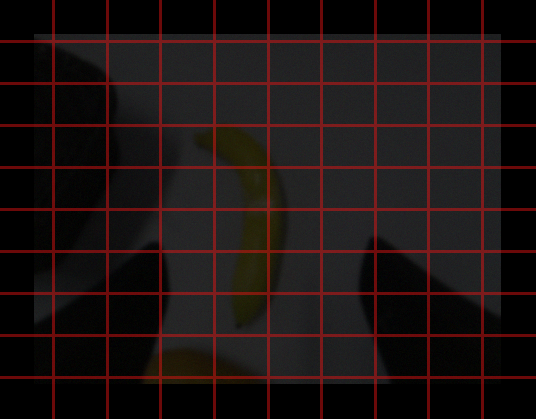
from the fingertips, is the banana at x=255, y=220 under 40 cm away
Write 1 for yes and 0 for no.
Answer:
1
